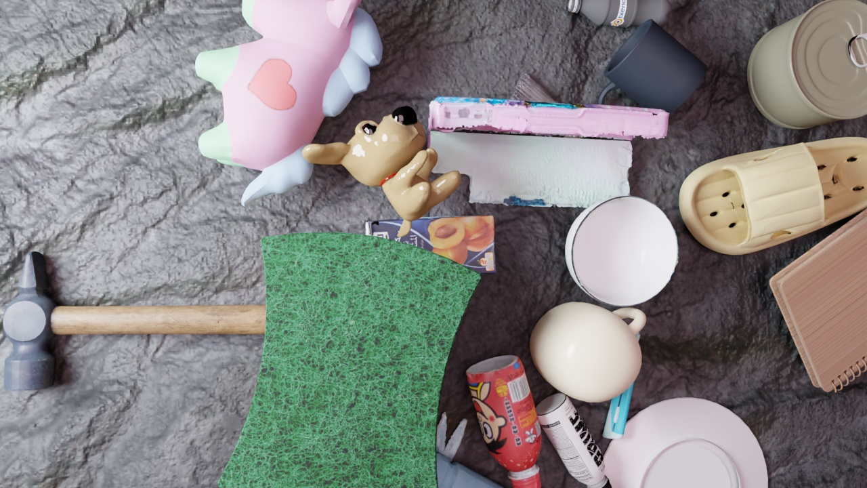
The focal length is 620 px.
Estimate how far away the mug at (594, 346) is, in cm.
63.8
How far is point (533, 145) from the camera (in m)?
0.587
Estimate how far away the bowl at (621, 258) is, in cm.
65.8
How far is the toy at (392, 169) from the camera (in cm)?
58.5
